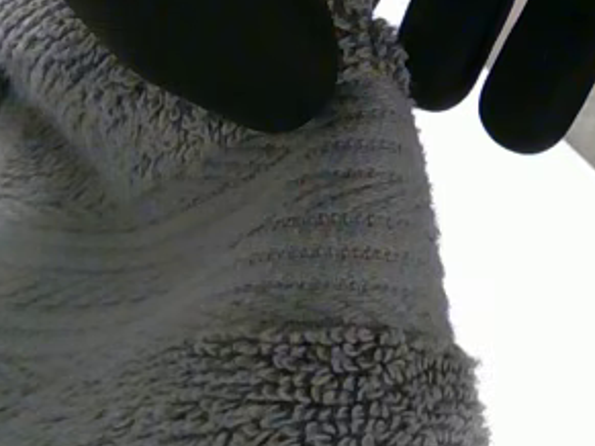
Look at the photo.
1. Give the depth of pixel <524, 191> relative to the camera.
18.7 inches
2. Give the depth of pixel <479, 131> relative to the camera.
20.0 inches
3. Give the depth of pixel <520, 342> relative to the camera.
13.3 inches
4. Give the depth of pixel <481, 305> relative to the camera.
13.4 inches
